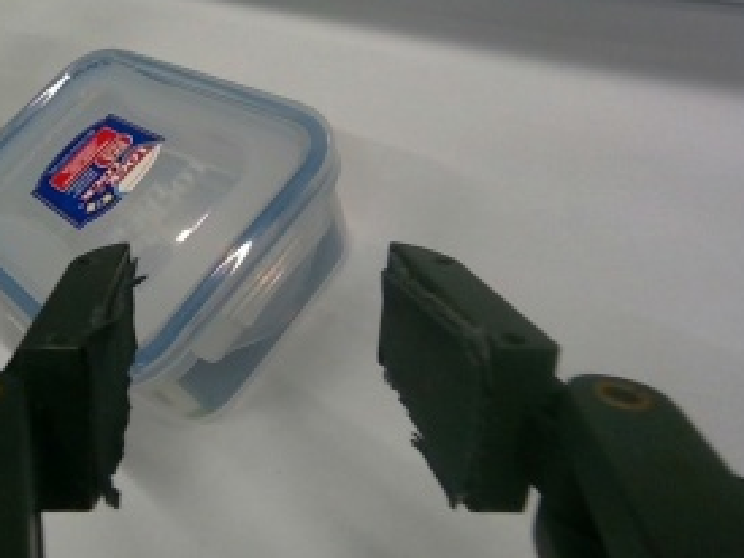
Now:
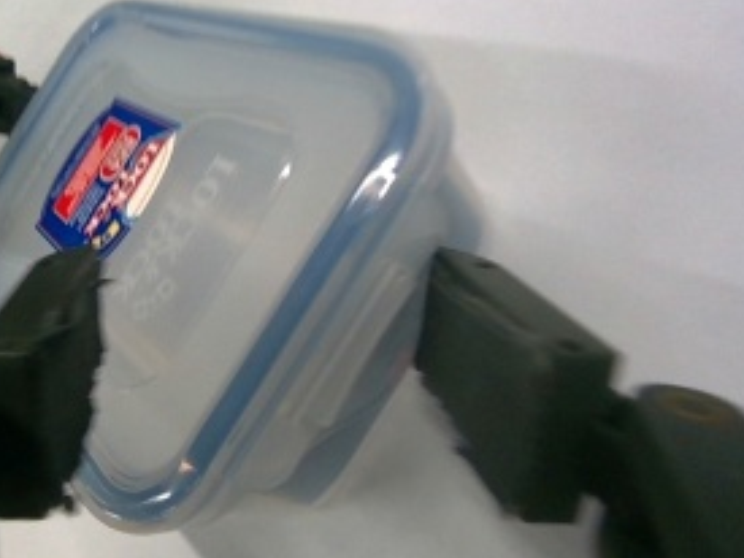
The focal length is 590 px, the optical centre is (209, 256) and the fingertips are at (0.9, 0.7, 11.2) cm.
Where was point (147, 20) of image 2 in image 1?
[137, 67]
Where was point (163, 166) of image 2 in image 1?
[150, 162]
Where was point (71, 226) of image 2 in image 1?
[67, 194]
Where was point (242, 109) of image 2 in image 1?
[214, 133]
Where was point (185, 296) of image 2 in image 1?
[163, 242]
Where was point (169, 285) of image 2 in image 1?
[152, 235]
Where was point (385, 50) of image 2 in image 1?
[310, 116]
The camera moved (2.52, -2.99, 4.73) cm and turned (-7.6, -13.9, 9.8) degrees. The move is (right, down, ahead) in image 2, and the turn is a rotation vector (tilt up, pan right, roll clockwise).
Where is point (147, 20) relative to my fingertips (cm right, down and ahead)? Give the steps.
Match in image 1: (137, 67)
Lens distortion: small
Without the rotation = (137, 67) rotated by (7.6, 13.9, -9.8) degrees = (241, -18)
Parallax in x = 241 - 147 = 94 px
Pixels from centre = 241 - 209 = 32 px
Depth = (focal length × move right - pixels from centre × move ahead) / parallax = (590 × 2.52 - 32 × 4.73) / 94 = (1486.8 - 151.36) / 94 = 1335.44 / 94 = 14.2 cm
Right of the camera = (x - centre x) × depth / focal length = (147 - 209) × 14.2 / 590 = -1.5 cm
Down from the camera = (y - centre y) × depth / focal length = (20 - 256) × 14.2 / 590 = -5.7 cm
From the fingertips = (right, down, depth) - fingertips = (-1.5, -5.7, 14.2) - (0.9, 0.7, 11.2) = (-2.4, -6.4, 3.0) cm
Would the fingertips close on that exact spot? no
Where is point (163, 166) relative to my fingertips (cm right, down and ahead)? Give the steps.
Match in image 1: (150, 162)
Lens distortion: small
Without the rotation = (150, 162) rotated by (7.6, 13.9, -9.8) degrees = (271, 79)
Parallax in x = 271 - 163 = 108 px
Pixels from centre = 271 - 209 = 62 px
Depth = (focal length × move right - pixels from centre × move ahead) / parallax = (590 × 2.52 - 62 × 4.73) / 108 = (1486.8 - 293.26) / 108 = 1193.54 / 108 = 11.1 cm
Right of the camera = (x - centre x) × depth / focal length = (163 - 209) × 11.1 / 590 = -0.9 cm
Down from the camera = (y - centre y) × depth / focal length = (166 - 256) × 11.1 / 590 = -1.7 cm
From the fingertips = (right, down, depth) - fingertips = (-0.9, -1.7, 11.1) - (0.9, 0.7, 11.2) = (-1.8, -2.4, -0.1) cm
Would the fingertips close on that exact spot? no
